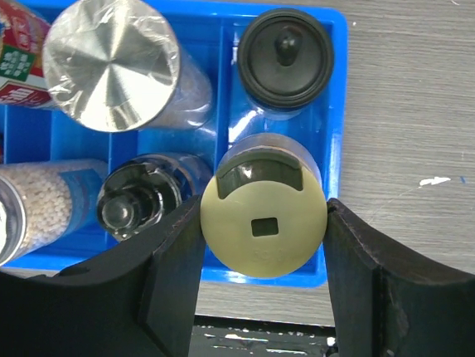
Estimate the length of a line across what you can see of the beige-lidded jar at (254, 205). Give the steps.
Actual span ~ 4.5 cm
Opposite edges: (201, 205), (326, 205)
Span in the image = 326 - 201 = 125 px
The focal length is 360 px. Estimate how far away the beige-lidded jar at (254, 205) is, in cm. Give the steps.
Depth = focal length * actual span / span in the image = 360 * 4.5 / 125 = 13.0 cm
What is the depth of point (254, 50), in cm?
22.1
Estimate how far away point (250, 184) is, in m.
0.128
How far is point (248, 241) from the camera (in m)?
0.129
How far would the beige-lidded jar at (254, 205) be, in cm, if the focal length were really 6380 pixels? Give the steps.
Depth = focal length * actual span / span in the image = 6380 * 4.5 / 125 = 229.7 cm
